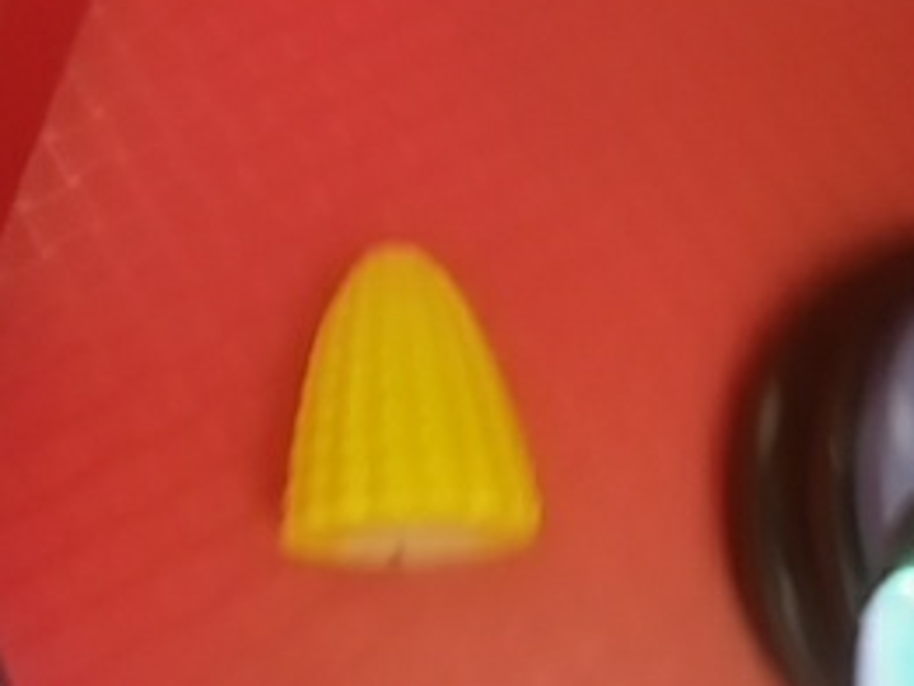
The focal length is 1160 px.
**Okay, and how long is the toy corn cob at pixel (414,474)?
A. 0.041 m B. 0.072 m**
A

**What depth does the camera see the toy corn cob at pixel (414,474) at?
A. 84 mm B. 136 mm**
B

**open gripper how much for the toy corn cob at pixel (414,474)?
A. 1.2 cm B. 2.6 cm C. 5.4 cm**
B

